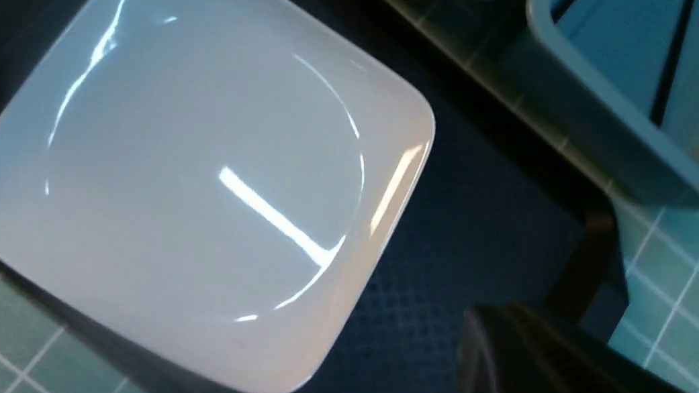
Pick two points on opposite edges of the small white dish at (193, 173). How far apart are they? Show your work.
Real size ~ 24.3 cm
Opposite edges: (39, 63), (370, 274)
Size in pixels = sqrt((370 - 39)**2 + (274 - 63)**2) = 393 px
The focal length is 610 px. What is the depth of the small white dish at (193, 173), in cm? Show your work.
Depth = focal length * real size / size in pixels = 610 * 24.3 / 393 = 37.7 cm
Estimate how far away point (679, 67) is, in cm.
48.6
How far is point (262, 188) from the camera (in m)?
0.400
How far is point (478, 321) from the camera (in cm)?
9.7
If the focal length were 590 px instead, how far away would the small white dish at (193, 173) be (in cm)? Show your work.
Depth = focal length * real size / size in pixels = 590 * 24.3 / 393 = 36.5 cm
